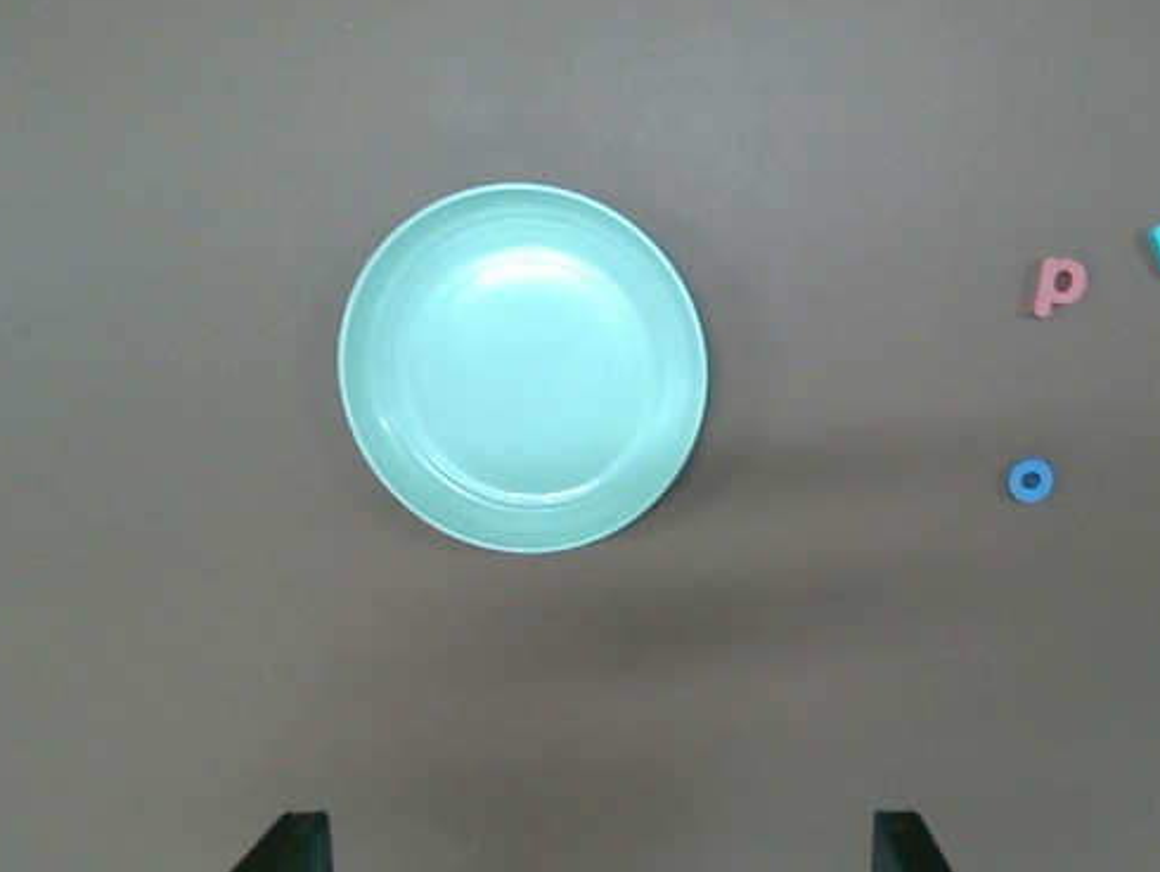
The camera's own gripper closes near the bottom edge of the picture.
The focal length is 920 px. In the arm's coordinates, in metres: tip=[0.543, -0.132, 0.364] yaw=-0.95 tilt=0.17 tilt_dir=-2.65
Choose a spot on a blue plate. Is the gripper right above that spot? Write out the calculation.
Blue plate: pixel (526, 366)
Spot straight below the gripper: (657, 434)
Offset right in the image ≈ -0.072 m
Offset up in the image ≈ 0.039 m
Image right, in the arm's axes = (cos(yaw), sin(yaw)) = (cos(-0.95), sin(-0.95)) = (0.582, -0.813)
Image up, in the arm's axes = (-sin(yaw), cos(yaw)) = (0.813, 0.582)
Move = offset right * image right + offset up * image up = -0.072 * (0.582, -0.813) + 0.039 * (0.813, 0.582) = (-0.010, 0.081) m
Target = tip + move = (0.543, -0.132) + (-0.010, 0.081) = (0.533, -0.051) m
Distance to move = sqrt((-0.010)^2 + 0.081^2) = 0.082 m
Lined up (within 0.02 m)? 0.082 >= 0.02, so no
